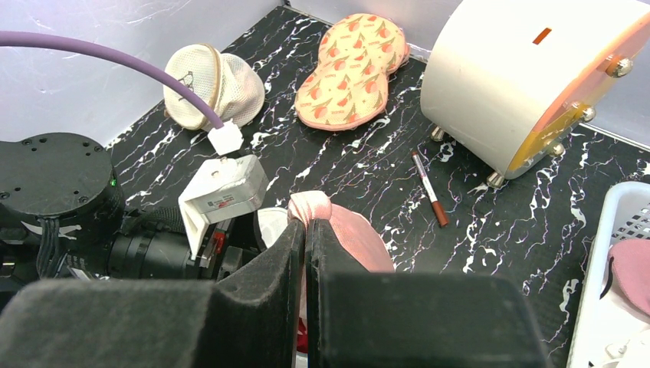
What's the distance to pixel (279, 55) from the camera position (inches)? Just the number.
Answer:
29.6
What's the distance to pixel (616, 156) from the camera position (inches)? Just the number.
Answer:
21.3
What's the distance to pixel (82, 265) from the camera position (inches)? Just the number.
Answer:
9.3
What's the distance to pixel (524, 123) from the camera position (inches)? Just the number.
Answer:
14.9
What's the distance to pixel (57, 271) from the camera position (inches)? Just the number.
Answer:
9.0
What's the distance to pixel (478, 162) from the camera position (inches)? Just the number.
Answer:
22.1
